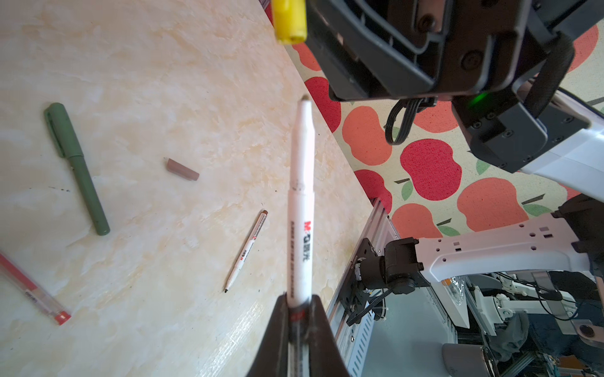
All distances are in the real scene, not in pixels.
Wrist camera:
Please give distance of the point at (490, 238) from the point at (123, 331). Measured in 3D, the distance from the point at (490, 238) to the point at (123, 331) is 49.6cm.
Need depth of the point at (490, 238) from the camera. The point at (490, 238) appears at a camera distance of 33.6cm.
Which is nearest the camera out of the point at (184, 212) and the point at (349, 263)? Of the point at (184, 212) and the point at (349, 263), the one in front from the camera's view is the point at (184, 212).
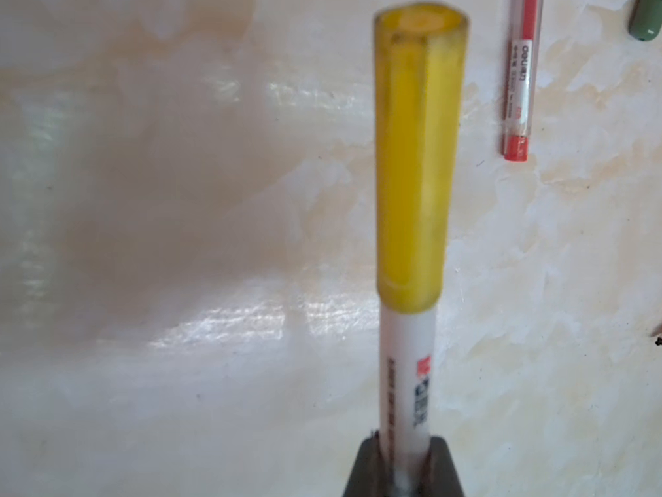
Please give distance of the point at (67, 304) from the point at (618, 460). Measured in 3D, the distance from the point at (67, 304) to the point at (618, 460) is 26.9cm.
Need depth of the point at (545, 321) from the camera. The point at (545, 321) appears at a camera distance of 18.2cm.
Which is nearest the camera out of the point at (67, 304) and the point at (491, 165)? Of the point at (67, 304) and the point at (491, 165), the one in front from the camera's view is the point at (67, 304).
